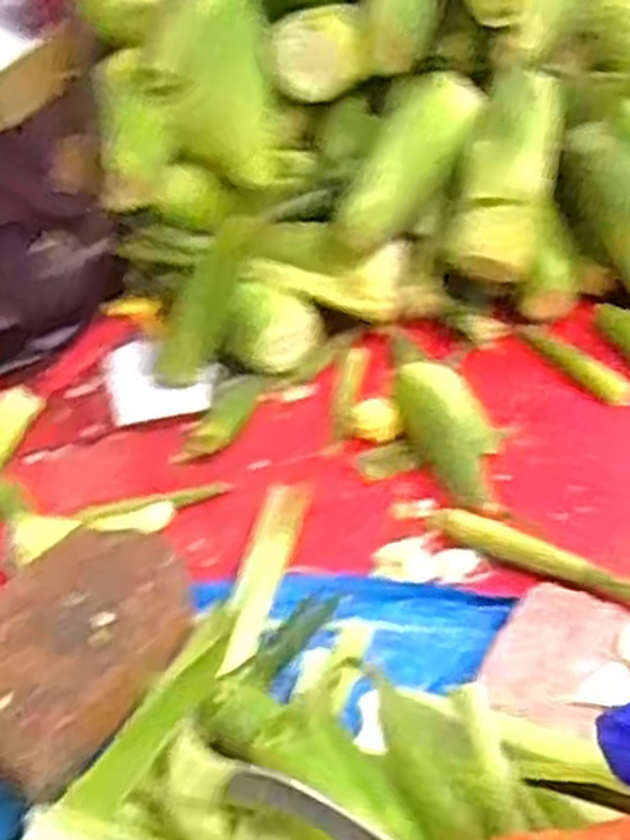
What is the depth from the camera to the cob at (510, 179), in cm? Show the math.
Edge pixels: (530, 69), (483, 286)
Real size across the line of sight ≈ 19.5 cm
Size in pixels = √((530 - 483)² + (286 - 69)²) = 222 px
Focal length ≈ 1040 px
Distance = focal length · real size / size in pixels = 1040 · 19.5 / 222 = 91.4 cm
